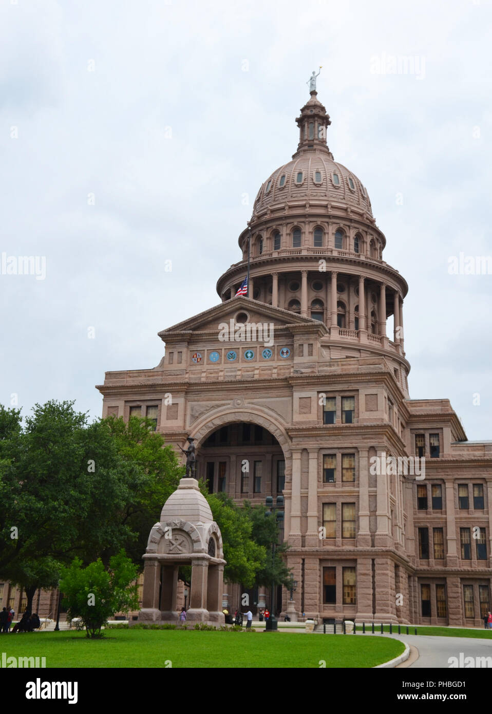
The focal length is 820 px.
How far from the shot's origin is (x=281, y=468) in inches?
2783

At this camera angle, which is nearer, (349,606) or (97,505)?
(97,505)

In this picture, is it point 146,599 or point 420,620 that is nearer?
point 146,599

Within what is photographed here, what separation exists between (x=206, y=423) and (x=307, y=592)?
1590 cm

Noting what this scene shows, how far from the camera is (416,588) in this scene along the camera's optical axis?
72.8 m

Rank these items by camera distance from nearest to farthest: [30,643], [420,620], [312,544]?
[30,643]
[312,544]
[420,620]

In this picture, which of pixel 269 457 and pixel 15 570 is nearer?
pixel 15 570

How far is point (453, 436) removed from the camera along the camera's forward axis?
7888 centimetres

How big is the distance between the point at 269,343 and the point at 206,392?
6674 millimetres

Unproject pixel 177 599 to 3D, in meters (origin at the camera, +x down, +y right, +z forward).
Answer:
(18.83, -5.29, 63.53)

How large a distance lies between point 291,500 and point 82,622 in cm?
3282

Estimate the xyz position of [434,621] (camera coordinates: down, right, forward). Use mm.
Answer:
(23386, 16627, 72188)

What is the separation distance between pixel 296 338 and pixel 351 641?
3691 cm

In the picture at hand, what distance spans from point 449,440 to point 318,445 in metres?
18.1

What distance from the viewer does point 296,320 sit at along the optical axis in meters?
66.7

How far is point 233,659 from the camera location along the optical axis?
21219 mm

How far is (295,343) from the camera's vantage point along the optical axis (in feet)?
218

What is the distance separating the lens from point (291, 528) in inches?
2446

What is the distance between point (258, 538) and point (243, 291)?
76.7 feet

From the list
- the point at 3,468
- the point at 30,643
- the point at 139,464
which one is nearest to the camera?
the point at 30,643

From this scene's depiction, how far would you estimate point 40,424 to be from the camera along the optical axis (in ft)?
135

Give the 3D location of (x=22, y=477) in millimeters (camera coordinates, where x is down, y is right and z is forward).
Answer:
(5860, -10811, 39594)

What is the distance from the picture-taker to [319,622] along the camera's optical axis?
5819 cm
